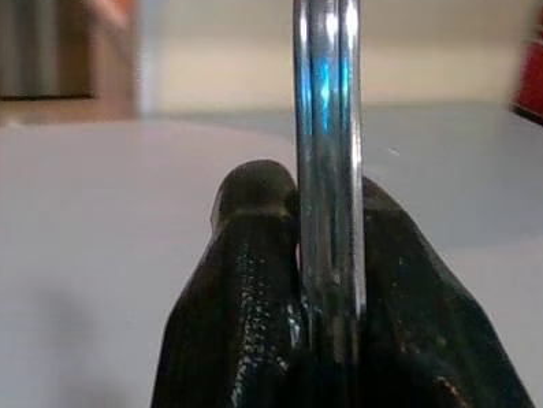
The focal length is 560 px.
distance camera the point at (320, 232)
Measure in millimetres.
66
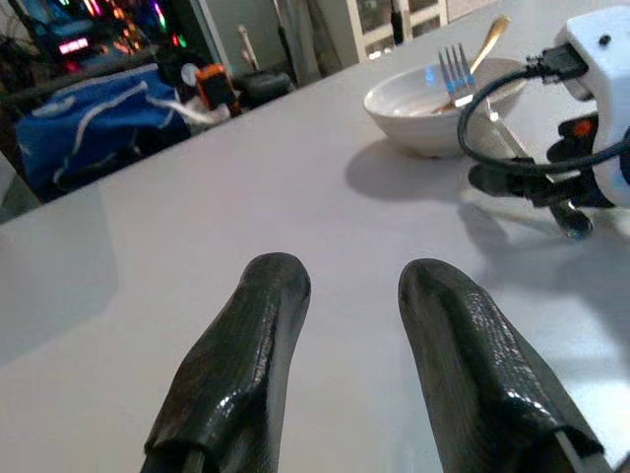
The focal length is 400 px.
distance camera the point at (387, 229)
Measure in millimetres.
330
